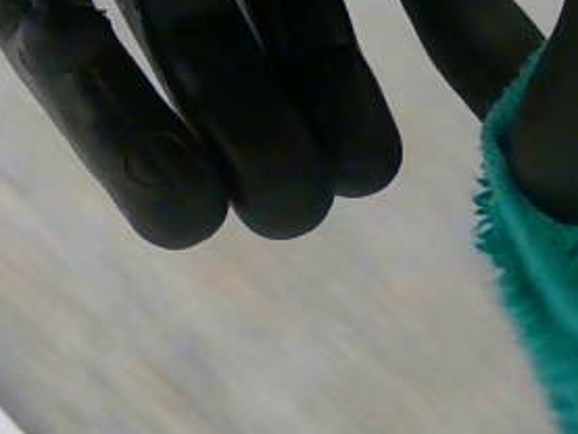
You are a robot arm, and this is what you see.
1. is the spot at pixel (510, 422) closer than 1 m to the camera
yes
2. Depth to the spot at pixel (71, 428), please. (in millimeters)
592 mm
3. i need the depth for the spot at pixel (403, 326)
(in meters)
0.551 m
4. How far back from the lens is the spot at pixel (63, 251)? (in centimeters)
59.1 cm
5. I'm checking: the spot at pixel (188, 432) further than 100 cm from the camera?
no
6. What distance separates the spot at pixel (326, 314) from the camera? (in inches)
22.1 in
